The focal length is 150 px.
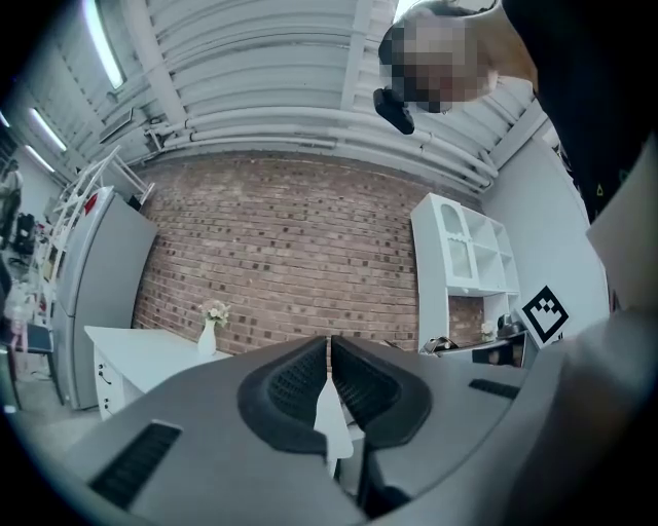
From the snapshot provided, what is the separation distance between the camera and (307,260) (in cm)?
107.2

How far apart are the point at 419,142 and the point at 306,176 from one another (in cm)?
121.0

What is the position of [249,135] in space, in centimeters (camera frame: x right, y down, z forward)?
(-79.7, -126.4, 120.5)

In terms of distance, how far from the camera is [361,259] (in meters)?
1.121

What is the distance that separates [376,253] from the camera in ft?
3.781

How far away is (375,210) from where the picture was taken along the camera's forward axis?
1.293 meters

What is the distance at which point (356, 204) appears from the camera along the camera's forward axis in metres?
1.286

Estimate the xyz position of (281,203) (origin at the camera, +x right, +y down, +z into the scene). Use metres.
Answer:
(-0.393, -0.471, 1.208)

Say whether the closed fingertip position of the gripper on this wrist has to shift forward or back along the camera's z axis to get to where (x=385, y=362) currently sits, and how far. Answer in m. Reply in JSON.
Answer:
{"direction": "back", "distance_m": 0.044}

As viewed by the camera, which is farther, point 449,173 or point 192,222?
point 449,173

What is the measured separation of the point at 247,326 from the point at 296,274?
18.41 inches

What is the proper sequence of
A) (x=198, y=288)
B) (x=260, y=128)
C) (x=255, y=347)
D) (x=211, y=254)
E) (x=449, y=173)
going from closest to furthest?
(x=255, y=347)
(x=198, y=288)
(x=211, y=254)
(x=260, y=128)
(x=449, y=173)

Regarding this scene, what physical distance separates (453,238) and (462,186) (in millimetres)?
1431

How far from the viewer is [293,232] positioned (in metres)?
1.132

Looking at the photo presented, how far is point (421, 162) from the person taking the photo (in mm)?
1400

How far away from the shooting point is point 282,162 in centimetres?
138.4

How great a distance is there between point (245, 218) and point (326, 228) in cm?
65.6

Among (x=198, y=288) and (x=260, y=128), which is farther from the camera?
(x=260, y=128)

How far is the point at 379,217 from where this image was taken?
127.1 cm

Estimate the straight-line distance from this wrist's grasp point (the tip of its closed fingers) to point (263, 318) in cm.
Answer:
96.2

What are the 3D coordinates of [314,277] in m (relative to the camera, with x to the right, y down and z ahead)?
(-0.101, 0.114, 1.038)

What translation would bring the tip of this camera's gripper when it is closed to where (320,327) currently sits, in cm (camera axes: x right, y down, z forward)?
(-6.4, 36.6, 82.7)

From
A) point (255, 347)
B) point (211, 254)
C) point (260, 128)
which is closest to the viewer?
point (255, 347)

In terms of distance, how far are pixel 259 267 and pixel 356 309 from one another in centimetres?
71.5

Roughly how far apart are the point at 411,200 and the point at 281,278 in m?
1.410

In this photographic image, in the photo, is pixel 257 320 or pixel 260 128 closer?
pixel 257 320

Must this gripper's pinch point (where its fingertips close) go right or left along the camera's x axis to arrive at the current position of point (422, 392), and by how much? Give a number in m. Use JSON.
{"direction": "right", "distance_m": 0.026}
